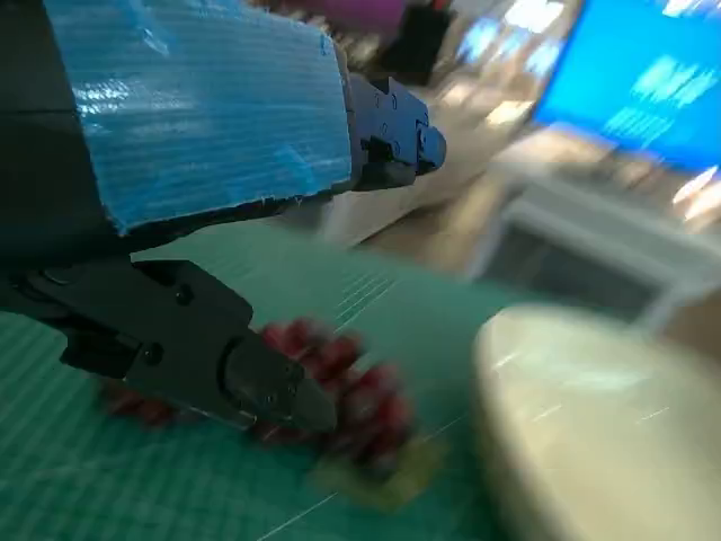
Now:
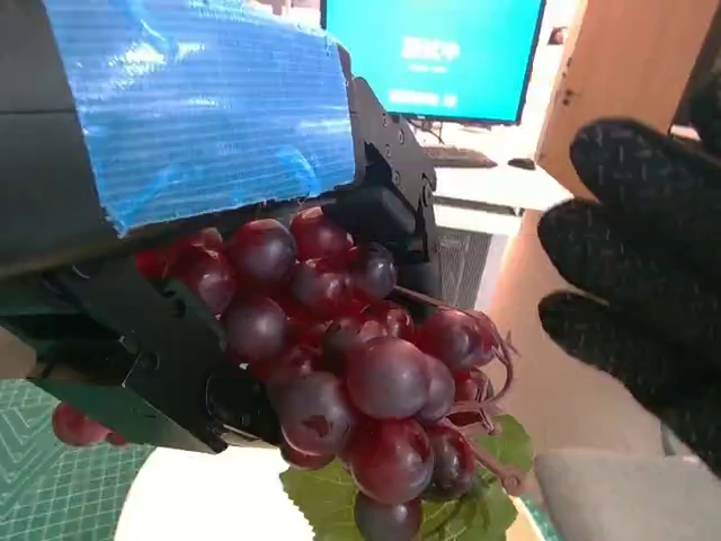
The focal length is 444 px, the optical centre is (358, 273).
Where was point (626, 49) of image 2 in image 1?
out of view
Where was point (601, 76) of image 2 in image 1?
out of view
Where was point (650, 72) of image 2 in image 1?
out of view
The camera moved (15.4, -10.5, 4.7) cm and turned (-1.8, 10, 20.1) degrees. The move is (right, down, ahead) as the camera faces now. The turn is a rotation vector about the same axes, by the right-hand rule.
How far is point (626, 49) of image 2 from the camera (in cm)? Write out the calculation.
Match in image 1: out of view, so can't triangulate
Depth ≈ 295.3 cm
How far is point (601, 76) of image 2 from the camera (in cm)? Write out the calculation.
Match in image 1: out of view, so can't triangulate
Depth ≈ 312.0 cm
